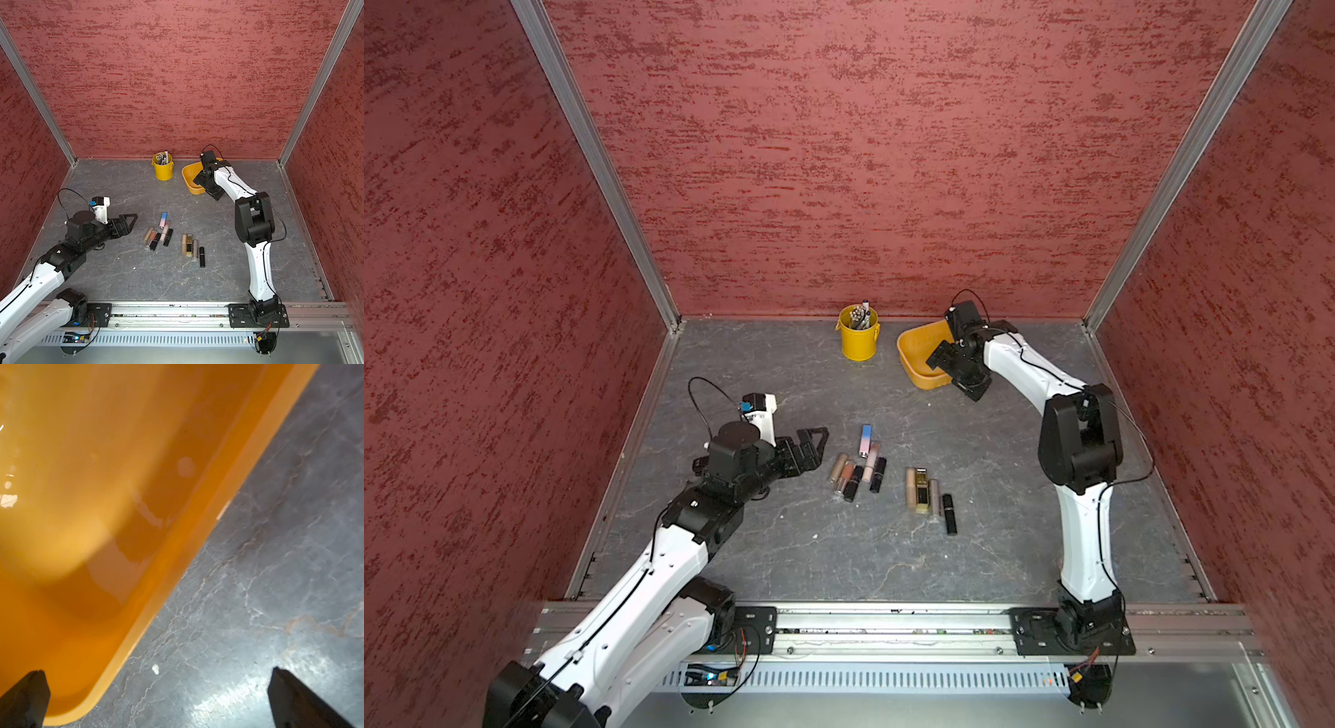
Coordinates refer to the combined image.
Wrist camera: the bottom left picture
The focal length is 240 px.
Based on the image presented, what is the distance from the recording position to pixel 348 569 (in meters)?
0.138

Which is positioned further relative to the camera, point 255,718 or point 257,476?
point 255,718

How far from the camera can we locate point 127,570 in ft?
0.516

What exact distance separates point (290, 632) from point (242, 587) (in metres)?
0.037

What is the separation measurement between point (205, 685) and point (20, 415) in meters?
0.210

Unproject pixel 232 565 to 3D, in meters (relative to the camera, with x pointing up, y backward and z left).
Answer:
(-0.011, -0.147, -0.029)

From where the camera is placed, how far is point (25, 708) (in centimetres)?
7.6

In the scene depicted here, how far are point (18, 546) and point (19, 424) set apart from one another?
0.079 metres

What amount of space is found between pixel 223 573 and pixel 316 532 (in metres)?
0.054

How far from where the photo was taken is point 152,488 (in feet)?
0.479

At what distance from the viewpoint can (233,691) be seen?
161 millimetres

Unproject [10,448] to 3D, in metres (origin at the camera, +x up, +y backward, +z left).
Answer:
(0.063, -0.151, 0.119)

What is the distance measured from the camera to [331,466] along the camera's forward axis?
0.428 ft

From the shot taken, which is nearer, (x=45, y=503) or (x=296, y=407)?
(x=296, y=407)

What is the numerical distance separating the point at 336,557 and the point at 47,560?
18.4 centimetres

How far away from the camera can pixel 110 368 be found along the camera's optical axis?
139mm

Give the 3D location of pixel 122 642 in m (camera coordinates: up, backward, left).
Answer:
(-0.036, -0.092, 0.024)

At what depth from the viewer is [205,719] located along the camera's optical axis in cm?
16.8

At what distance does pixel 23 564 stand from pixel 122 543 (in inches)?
3.20

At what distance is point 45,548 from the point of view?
163mm

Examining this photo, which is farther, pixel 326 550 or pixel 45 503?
pixel 45 503
